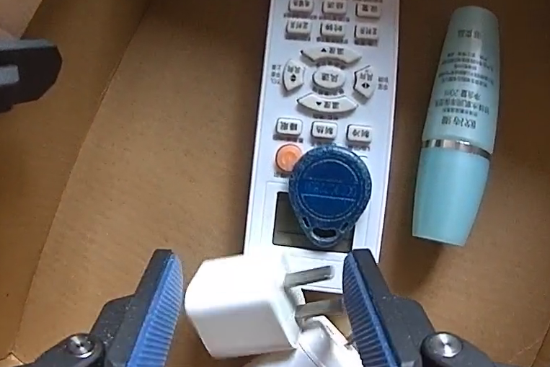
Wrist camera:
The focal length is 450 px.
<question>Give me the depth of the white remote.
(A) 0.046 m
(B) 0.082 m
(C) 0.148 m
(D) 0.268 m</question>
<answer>C</answer>
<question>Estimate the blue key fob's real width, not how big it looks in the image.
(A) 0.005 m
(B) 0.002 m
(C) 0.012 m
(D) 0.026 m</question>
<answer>D</answer>
